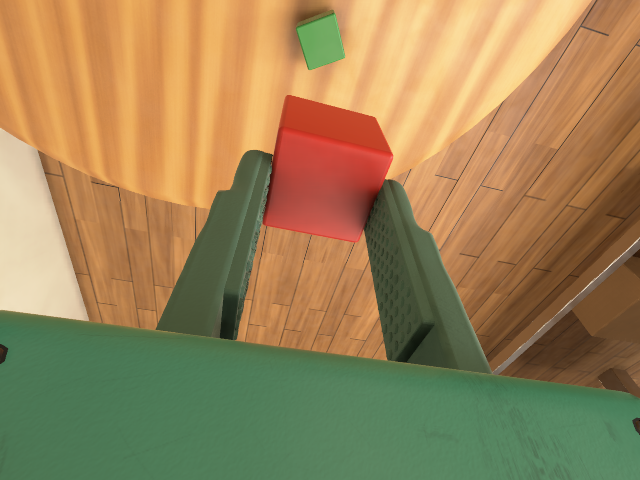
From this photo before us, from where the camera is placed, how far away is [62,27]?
367 mm

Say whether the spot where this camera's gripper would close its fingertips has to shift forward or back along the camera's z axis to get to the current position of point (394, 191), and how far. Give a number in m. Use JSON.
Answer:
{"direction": "back", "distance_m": 0.020}

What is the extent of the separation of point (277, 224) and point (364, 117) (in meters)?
0.060

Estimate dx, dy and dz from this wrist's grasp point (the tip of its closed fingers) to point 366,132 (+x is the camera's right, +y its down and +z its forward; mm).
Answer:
(18, -14, -16)

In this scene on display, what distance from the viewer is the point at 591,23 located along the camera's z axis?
0.882m

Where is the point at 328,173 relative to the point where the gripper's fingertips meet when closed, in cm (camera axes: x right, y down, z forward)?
(0.3, 0.4, -2.3)

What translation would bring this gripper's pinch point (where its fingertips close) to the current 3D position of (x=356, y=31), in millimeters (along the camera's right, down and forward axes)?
(41, -206, 227)

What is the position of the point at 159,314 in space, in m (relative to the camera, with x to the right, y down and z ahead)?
(-0.793, 0.368, 1.635)

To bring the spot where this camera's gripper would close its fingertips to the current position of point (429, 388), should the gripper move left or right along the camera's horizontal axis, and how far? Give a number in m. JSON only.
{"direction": "right", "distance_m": 0.016}

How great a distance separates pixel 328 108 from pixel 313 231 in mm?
53

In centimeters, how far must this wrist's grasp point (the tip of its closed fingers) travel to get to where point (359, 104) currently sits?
31.7

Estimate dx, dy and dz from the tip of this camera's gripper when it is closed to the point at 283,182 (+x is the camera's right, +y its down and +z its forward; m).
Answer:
(-0.014, 0.006, -0.021)

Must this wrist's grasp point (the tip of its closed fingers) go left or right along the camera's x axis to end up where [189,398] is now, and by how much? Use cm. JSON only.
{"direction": "left", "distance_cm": 1.6}

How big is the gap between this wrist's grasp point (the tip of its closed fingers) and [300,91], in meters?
0.310

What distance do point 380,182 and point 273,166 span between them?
0.040m

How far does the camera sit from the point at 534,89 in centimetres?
98.6

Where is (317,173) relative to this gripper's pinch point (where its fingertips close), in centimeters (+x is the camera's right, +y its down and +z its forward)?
(-0.1, 0.4, -2.3)

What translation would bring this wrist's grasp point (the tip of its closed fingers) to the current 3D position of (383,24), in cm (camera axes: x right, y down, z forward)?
(7.0, -21.1, 22.3)

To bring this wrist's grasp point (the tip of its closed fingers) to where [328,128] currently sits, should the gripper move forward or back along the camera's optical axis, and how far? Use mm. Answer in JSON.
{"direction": "back", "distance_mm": 23}

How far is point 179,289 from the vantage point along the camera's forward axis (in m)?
0.067
